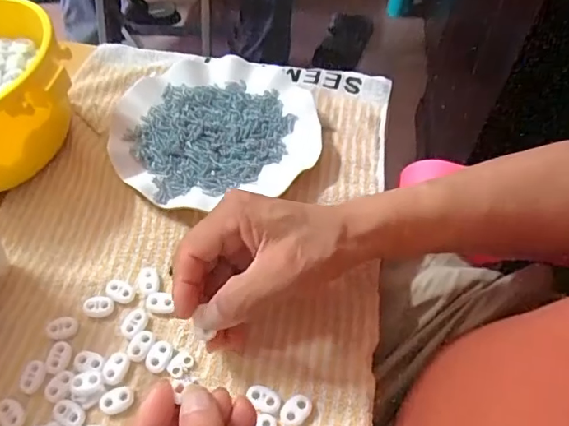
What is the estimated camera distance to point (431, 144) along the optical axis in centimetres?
115.7

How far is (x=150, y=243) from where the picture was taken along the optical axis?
1.287ft

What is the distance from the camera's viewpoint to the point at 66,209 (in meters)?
0.412

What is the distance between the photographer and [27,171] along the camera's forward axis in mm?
403

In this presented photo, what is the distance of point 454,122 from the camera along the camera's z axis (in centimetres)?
110.7

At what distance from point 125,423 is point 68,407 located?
39mm

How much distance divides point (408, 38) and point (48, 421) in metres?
1.503

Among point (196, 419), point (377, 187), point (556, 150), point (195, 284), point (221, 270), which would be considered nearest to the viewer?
point (196, 419)

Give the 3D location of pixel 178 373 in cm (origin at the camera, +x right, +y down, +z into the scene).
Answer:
(-7.2, 10.9, 33.1)

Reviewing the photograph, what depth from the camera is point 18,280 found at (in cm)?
36.5

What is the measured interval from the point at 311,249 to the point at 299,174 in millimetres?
150

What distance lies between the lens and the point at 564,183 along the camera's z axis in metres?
0.349

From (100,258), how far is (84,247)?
2.0 centimetres

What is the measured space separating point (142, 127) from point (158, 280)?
15.6cm

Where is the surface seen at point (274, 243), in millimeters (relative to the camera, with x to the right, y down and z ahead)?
(-7, 18, 294)

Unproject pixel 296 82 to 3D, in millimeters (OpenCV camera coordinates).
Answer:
(10, -128, 495)

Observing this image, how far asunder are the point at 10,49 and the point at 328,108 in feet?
0.984

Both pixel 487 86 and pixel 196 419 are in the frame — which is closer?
pixel 196 419

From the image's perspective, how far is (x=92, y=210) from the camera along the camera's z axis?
412 millimetres

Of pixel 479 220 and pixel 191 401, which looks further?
pixel 479 220

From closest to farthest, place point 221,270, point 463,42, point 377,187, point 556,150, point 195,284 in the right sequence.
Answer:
point 195,284, point 221,270, point 556,150, point 377,187, point 463,42

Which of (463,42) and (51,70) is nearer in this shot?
(51,70)

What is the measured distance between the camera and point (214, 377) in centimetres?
33.1
